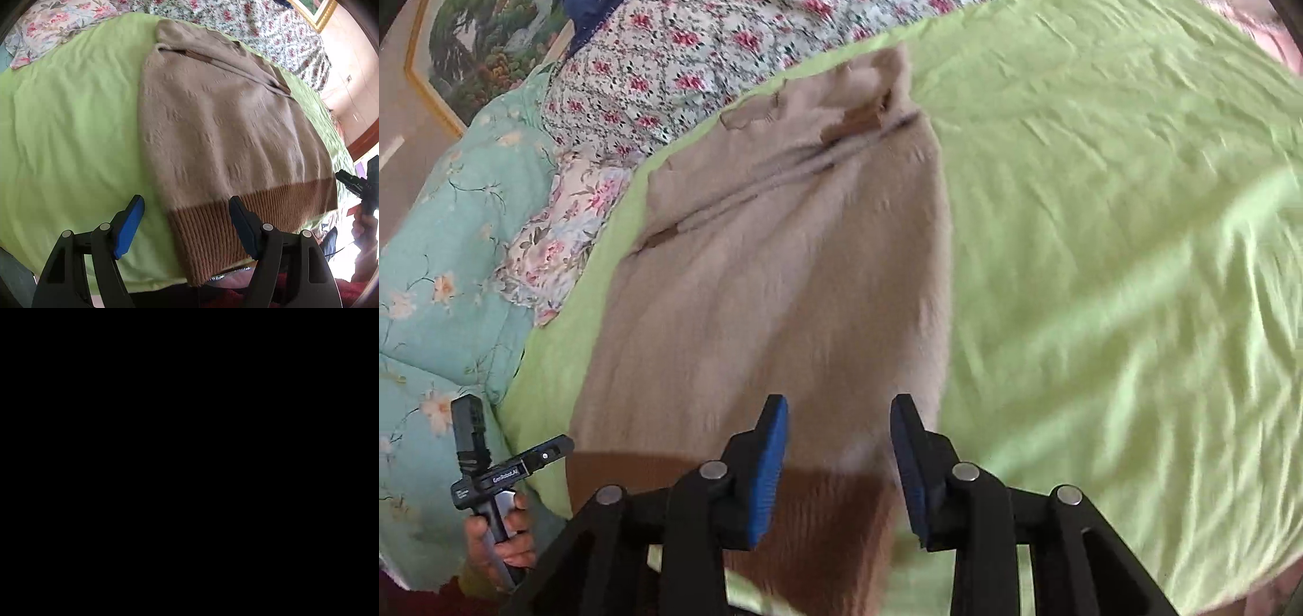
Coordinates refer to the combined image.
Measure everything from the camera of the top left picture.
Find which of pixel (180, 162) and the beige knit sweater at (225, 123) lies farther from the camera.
the beige knit sweater at (225, 123)
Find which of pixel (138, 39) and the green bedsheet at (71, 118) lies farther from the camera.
pixel (138, 39)
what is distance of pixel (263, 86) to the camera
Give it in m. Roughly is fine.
around 0.32 m
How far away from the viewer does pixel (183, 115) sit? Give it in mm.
around 164 mm
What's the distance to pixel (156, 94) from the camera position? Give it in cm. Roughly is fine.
around 17 cm
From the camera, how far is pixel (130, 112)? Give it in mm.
around 152 mm
